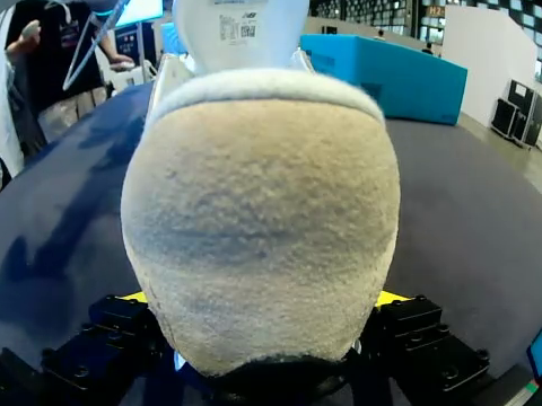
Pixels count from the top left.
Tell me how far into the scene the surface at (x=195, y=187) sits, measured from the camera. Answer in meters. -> approx. 0.046 metres
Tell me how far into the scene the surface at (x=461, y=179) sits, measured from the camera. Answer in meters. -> approx. 0.228 metres
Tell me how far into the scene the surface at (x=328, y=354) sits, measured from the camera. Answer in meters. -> approx. 0.059 metres
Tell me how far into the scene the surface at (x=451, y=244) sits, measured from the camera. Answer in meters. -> approx. 0.152 metres
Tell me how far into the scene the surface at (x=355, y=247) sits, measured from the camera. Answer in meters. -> approx. 0.053 metres
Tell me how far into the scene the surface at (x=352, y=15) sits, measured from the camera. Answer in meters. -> approx. 5.079 metres
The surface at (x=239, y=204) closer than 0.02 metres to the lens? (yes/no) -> no
